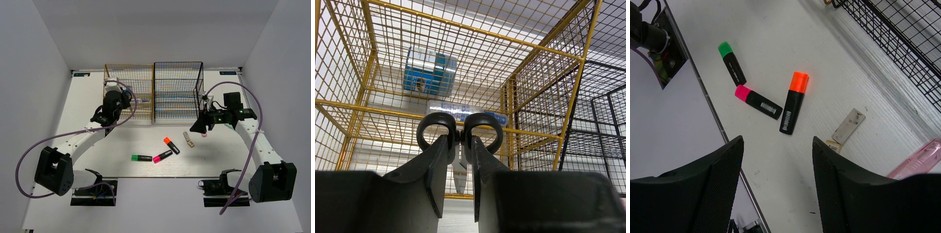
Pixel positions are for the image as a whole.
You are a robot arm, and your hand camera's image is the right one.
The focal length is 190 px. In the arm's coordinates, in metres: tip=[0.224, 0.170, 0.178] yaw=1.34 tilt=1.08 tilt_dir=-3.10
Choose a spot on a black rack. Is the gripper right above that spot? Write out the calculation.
Black rack: pixel (902, 33)
Going straight down, the gripper lands at: (829, 142)
Offset right in the picture ≈ 0.108 m
Offset up in the picture ≈ 0.150 m
Picture right, in the arm's axes = (cos(yaw), sin(yaw)) = (cos(1.34), sin(1.34)) = (0.229, 0.973)
Picture up, in the arm's axes = (-sin(yaw), cos(yaw)) = (-0.973, 0.229)
Move = offset right * picture right + offset up * picture up = 0.108 * (0.229, 0.973) + 0.150 * (-0.973, 0.229) = (-0.121, 0.139) m
Goal = tip + move = (0.224, 0.170) + (-0.121, 0.139) = (0.103, 0.309) m
Distance to move = sqrt((-0.121)^2 + 0.139^2) = 0.184 m
Lined up (within 0.02 m)? 0.184 >= 0.02, so no
